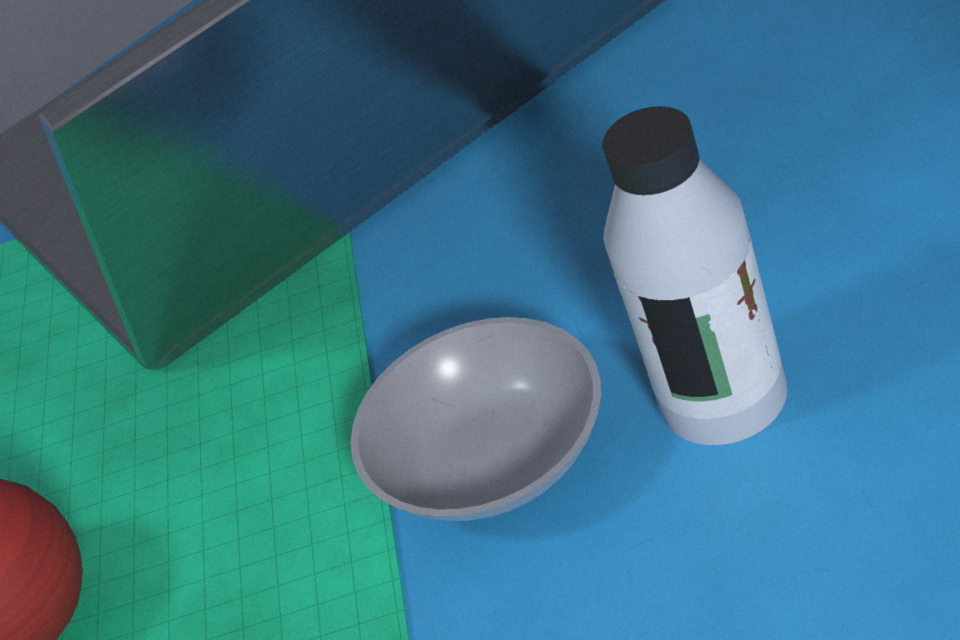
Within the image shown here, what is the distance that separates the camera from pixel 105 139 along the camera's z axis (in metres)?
0.55

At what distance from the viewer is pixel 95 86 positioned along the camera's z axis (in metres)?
0.53

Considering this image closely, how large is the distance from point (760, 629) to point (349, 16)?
0.866 ft

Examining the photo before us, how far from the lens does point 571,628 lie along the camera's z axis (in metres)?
0.57

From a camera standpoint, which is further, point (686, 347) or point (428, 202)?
point (428, 202)

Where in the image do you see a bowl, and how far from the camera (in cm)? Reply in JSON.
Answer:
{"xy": [477, 419], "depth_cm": 65.2}

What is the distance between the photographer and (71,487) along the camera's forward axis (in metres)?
0.70

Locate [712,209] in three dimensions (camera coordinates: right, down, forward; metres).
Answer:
(0.078, -0.037, 0.549)

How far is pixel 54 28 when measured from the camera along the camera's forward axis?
2534 millimetres

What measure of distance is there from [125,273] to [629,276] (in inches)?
8.04

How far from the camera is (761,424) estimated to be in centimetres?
60.8

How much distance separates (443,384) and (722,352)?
0.425ft

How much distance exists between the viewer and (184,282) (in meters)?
0.68

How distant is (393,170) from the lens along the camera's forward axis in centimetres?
74.8

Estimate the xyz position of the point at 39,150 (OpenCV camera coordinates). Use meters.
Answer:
(-0.234, -0.090, 0.874)

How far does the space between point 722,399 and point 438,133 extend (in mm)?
222

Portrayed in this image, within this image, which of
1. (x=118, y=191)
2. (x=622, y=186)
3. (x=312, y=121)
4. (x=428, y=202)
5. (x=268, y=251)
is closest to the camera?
(x=622, y=186)

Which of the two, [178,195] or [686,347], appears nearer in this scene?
[686,347]
